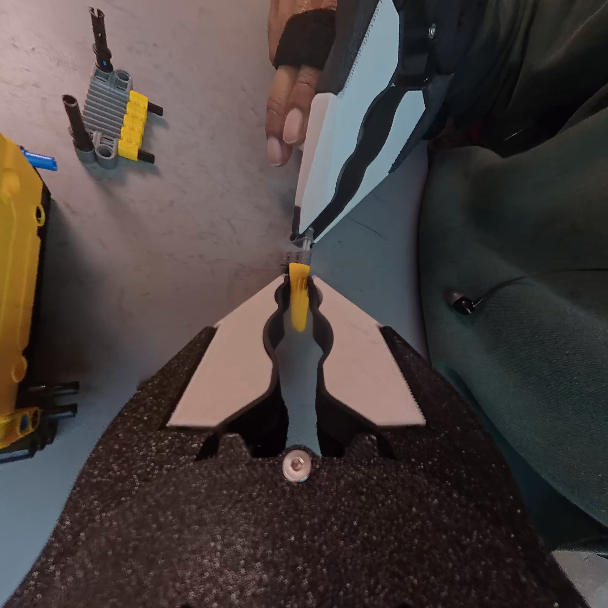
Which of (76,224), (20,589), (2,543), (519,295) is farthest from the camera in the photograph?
(519,295)

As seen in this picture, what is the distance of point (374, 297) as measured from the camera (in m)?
0.203

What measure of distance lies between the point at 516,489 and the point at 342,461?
36mm

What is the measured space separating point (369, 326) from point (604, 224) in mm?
181

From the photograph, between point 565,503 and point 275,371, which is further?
point 565,503

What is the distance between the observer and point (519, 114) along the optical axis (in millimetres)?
264

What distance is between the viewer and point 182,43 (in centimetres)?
16.4

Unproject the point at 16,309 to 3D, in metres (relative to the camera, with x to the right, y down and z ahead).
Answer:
(-0.082, 0.002, 0.072)

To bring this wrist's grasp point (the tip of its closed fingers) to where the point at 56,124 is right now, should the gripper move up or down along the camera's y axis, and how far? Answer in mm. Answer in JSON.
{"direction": "up", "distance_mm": 71}

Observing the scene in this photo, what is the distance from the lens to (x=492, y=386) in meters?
0.174

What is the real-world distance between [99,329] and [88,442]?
0.046 meters

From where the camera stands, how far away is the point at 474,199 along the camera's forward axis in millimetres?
224

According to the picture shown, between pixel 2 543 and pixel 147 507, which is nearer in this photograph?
pixel 147 507

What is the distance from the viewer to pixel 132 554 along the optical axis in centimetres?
4.1

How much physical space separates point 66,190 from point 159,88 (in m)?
0.085

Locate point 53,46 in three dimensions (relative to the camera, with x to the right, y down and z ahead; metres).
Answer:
(-0.125, -0.128, 0.127)

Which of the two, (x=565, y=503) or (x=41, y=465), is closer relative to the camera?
(x=41, y=465)

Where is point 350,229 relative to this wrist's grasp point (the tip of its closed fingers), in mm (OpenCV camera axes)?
(37, -45, 53)

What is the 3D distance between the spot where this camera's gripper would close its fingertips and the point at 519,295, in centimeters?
14.7

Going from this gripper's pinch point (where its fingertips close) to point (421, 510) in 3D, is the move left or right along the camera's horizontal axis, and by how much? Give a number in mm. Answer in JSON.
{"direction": "right", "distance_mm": 21}

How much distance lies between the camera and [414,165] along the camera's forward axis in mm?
274

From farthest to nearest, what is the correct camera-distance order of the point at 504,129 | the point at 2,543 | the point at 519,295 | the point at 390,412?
the point at 504,129
the point at 519,295
the point at 2,543
the point at 390,412

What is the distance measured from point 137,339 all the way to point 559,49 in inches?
15.47

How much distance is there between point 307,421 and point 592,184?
239 millimetres

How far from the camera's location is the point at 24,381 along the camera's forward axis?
97 mm

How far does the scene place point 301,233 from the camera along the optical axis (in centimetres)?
14.6

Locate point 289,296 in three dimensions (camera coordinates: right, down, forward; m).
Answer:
(-0.008, -0.004, 0.143)
